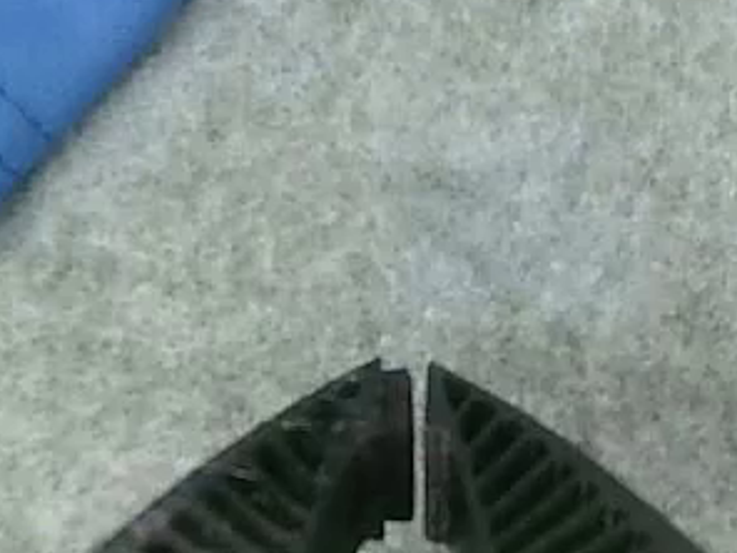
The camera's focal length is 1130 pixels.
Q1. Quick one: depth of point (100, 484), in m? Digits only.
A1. 0.140

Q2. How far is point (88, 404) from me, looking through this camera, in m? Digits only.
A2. 0.141

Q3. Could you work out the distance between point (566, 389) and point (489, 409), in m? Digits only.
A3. 0.020

